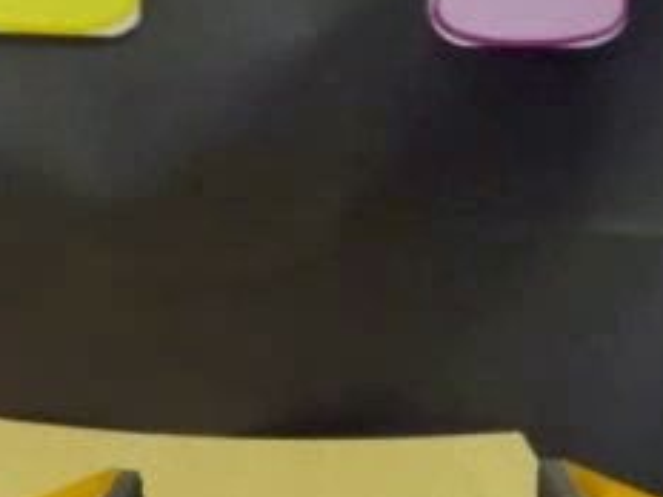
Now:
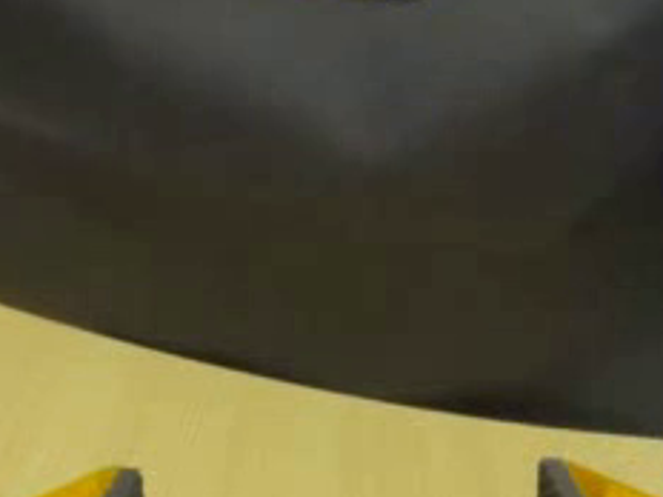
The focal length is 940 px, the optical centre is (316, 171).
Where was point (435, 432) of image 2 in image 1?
[266, 459]
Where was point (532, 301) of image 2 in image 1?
[335, 309]
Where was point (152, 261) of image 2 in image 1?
out of view
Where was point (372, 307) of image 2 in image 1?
[183, 340]
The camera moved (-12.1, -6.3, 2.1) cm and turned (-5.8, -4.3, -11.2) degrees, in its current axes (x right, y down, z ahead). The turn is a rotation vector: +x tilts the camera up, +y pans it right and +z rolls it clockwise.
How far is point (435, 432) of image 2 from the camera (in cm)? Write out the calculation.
Match in image 1: (266, 459)
Lens distortion: too large to triangulate
Depth by eye: about 76.0 cm
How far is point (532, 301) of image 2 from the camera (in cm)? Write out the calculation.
Match in image 1: (335, 309)
Lens distortion: too large to triangulate
Depth by eye: about 74.3 cm
